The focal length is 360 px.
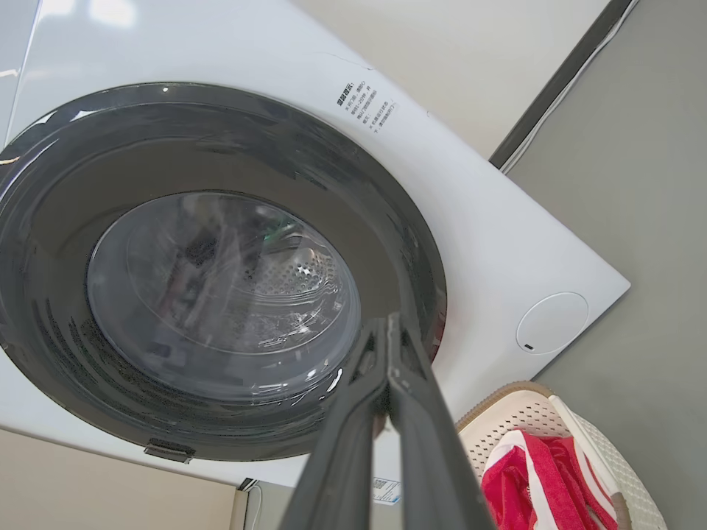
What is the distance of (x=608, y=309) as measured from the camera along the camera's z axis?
49.3 cm

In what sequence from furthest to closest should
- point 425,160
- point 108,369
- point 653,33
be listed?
point 653,33
point 108,369
point 425,160

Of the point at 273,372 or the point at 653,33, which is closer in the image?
the point at 273,372

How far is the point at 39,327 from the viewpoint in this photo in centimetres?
39.7

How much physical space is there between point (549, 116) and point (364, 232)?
2.210ft

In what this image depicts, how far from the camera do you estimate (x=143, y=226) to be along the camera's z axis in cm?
37.5

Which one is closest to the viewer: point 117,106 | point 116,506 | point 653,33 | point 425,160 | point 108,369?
point 117,106

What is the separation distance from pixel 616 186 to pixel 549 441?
0.426 meters

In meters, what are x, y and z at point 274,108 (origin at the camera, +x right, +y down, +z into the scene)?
(-0.064, -0.128, 0.297)

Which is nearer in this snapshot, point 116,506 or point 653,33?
point 653,33

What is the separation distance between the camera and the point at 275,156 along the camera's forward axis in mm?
312

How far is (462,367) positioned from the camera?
49.7 cm

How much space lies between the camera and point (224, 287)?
0.452 meters

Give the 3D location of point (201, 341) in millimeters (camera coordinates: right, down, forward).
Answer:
(-199, 101, 489)

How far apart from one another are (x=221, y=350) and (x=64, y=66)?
0.348 metres

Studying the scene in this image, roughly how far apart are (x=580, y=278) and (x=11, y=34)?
620mm

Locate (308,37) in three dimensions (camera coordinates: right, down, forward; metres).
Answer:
(-0.038, -0.195, 0.307)

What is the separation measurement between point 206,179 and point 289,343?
9.91 inches

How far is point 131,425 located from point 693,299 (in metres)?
0.735

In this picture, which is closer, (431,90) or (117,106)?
(117,106)

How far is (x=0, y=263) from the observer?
1.141 feet

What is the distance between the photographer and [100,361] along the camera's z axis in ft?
1.459

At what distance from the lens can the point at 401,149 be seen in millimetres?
350
